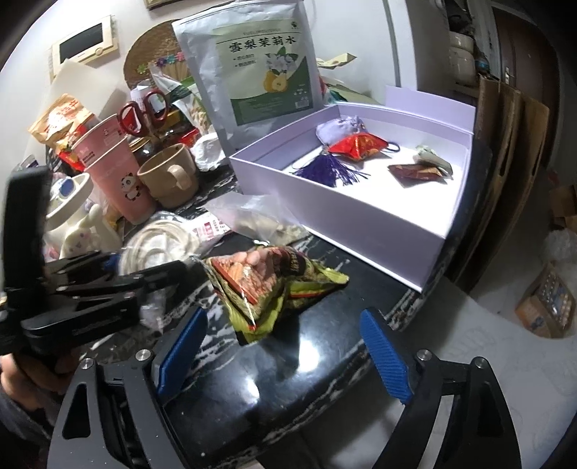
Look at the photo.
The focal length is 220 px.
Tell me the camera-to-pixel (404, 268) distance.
14.5 centimetres.
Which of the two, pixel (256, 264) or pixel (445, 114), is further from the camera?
Pixel (445, 114).
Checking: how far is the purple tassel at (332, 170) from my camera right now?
25.8 centimetres.
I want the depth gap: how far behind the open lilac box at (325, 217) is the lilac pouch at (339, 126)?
10.1 centimetres.
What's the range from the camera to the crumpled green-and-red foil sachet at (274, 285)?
12.9 centimetres.
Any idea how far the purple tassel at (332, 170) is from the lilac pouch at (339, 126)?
8.0 centimetres.
